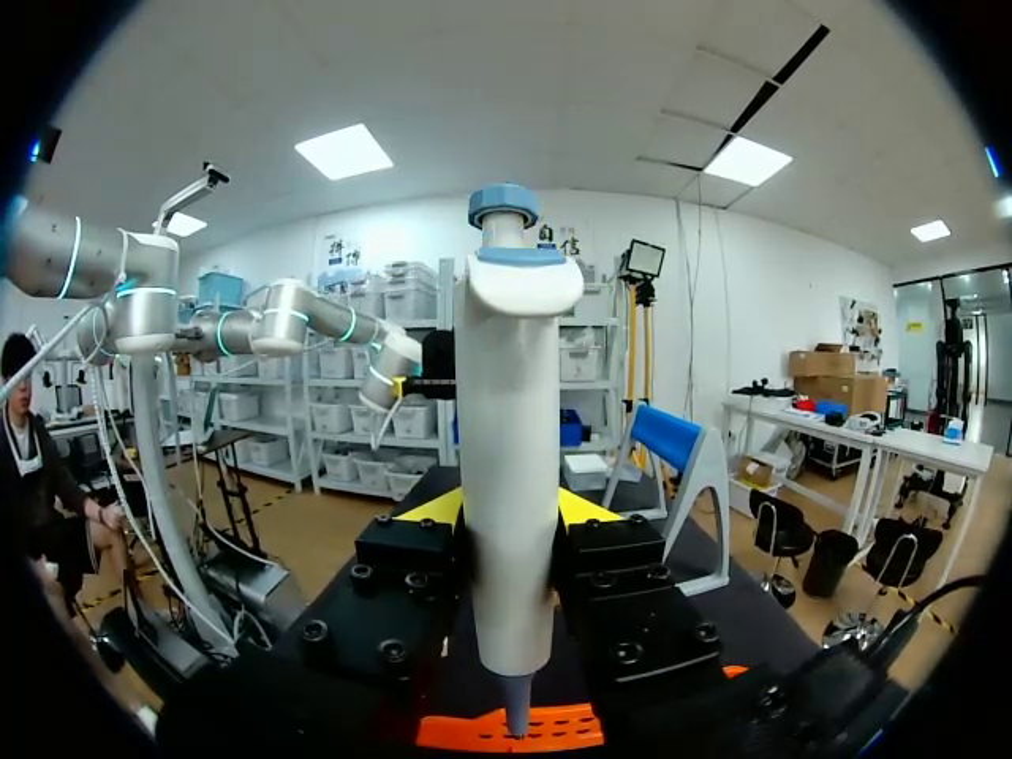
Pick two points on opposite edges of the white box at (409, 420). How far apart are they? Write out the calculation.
True span ≈ 31.3 cm
Endpoints: (392, 420), (435, 420)
Span in pixels = 435 - 392 = 43 px
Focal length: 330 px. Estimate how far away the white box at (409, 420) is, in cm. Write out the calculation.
Depth = focal length · true span / span in pixels = 330 · 31.3 / 43 = 240.2 cm
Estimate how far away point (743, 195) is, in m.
2.246
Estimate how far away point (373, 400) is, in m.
0.660
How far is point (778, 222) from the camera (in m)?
2.531
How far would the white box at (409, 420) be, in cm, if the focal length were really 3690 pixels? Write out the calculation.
Depth = focal length · true span / span in pixels = 3690 · 31.3 / 43 = 2686.0 cm
